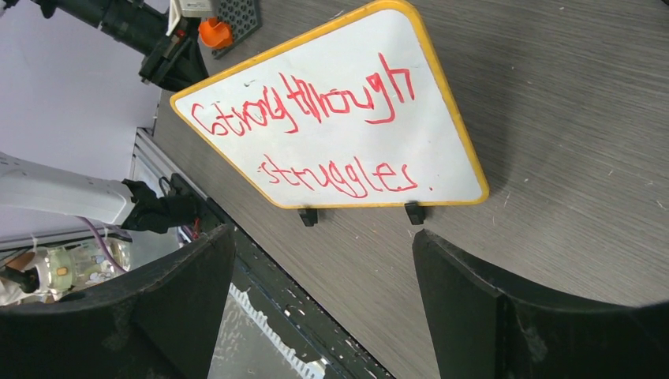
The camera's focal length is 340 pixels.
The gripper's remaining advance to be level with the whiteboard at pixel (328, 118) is 16.8 centimetres.
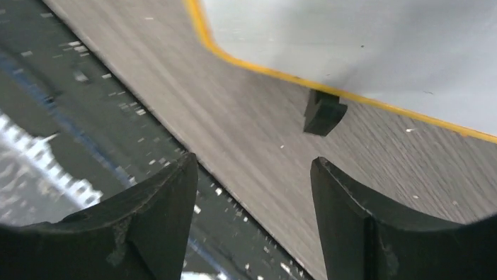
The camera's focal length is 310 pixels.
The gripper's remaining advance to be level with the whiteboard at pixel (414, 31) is 5.4 centimetres.
